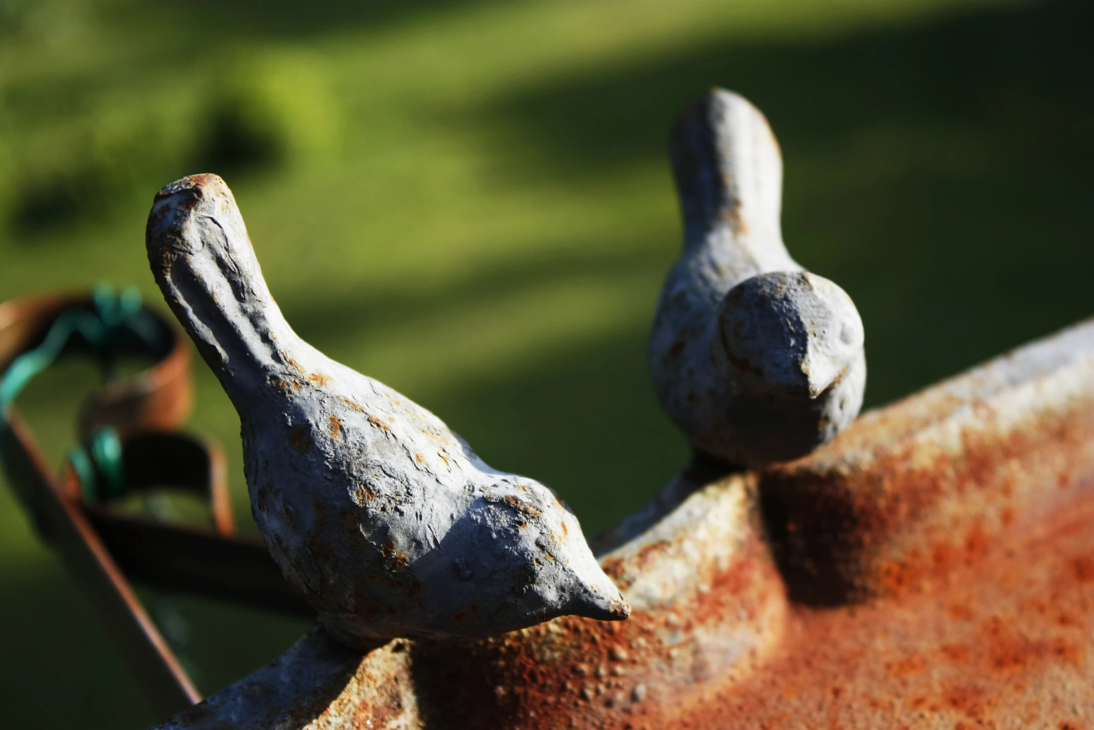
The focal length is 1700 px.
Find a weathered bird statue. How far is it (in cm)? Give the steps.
Position in the image: (363, 464)
Edge pixels: (147, 231), (517, 625)
Apparent span = sqrt((517 - 147)^2 + (625 - 231)^2) = 540 px
Real span ≈ 9.0 cm
Depth = focal length * real span / apparent span = 1700 * 9.0 / 540 = 28.3 cm
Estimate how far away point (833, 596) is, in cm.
36.0
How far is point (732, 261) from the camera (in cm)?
34.8
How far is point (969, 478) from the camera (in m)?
0.369
